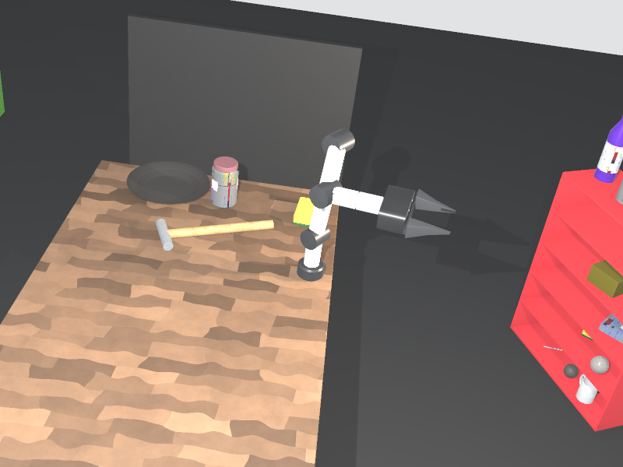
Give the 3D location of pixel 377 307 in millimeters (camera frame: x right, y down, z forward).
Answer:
(284, 318, 3431)

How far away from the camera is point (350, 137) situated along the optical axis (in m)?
1.796

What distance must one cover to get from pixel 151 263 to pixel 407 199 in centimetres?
69.2

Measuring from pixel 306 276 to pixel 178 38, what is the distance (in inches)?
38.54

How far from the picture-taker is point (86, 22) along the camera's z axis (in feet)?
18.762

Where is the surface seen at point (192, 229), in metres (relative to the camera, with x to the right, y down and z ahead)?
(-0.313, -0.009, 2.093)

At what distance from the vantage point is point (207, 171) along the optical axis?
2776 millimetres

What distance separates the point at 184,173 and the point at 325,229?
0.600 m

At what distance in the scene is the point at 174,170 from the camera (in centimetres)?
235.5

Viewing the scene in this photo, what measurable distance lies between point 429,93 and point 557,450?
307.0cm

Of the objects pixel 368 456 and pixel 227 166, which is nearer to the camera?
pixel 227 166

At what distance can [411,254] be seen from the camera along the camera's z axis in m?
3.792

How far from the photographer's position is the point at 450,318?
3.424 metres

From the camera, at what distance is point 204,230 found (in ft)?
6.897

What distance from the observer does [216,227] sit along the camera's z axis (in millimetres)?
2114

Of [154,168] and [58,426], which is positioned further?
[154,168]

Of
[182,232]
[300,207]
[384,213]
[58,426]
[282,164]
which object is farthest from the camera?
[282,164]
